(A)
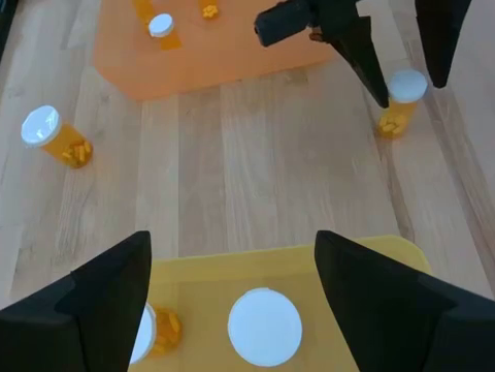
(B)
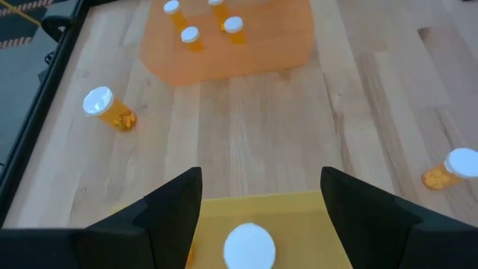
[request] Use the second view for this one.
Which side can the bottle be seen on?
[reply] Right.
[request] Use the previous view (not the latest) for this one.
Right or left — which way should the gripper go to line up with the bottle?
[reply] Right.
